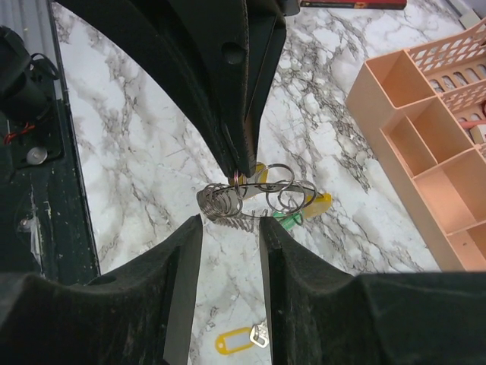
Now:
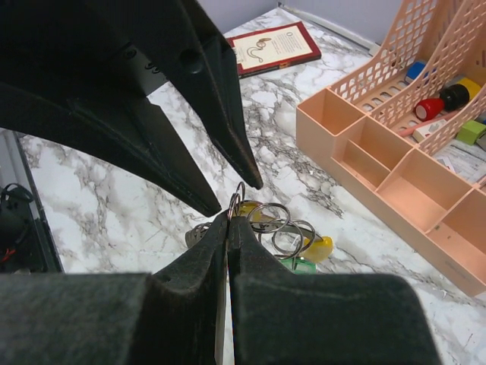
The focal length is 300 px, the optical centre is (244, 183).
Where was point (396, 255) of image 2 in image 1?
[407, 244]
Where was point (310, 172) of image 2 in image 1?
[350, 136]
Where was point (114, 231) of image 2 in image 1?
[136, 136]
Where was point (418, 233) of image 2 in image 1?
[439, 232]
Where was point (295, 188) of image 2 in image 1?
[330, 148]
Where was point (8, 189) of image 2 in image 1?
[34, 58]
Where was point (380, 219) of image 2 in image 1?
[404, 206]
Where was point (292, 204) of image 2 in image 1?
[322, 164]
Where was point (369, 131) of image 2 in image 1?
[431, 113]
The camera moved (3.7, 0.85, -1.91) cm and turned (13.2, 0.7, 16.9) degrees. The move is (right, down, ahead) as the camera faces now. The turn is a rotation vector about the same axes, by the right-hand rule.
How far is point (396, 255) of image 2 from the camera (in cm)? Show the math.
Match in image 1: (407, 244)
Lens distortion: small
Corrected for the turn = (407, 244) rotated by (-13.2, -0.7, -16.9) degrees = (433, 265)
Disparity in x = 433 - 396 = 37 px
Pixels from centre = 433 - 244 = 189 px
Depth = (focal length · move right - pixels from centre · move ahead) / disparity = (300 · 3.7 - 189 · (-1.91)) / 37 = (1110 - (-360.99)) / 37 = 1470.99 / 37 = 39.8 cm
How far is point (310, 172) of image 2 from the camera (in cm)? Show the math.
Match in image 1: (350, 136)
Lens distortion: small
Corrected for the turn = (350, 136) rotated by (-13.2, -0.7, -16.9) degrees = (336, 177)
Disparity in x = 336 - 310 = 26 px
Pixels from centre = 336 - 244 = 92 px
Depth = (focal length · move right - pixels from centre · move ahead) / disparity = (300 · 3.7 - 92 · (-1.91)) / 26 = (1110 - (-175.72)) / 26 = 1285.72 / 26 = 49.5 cm
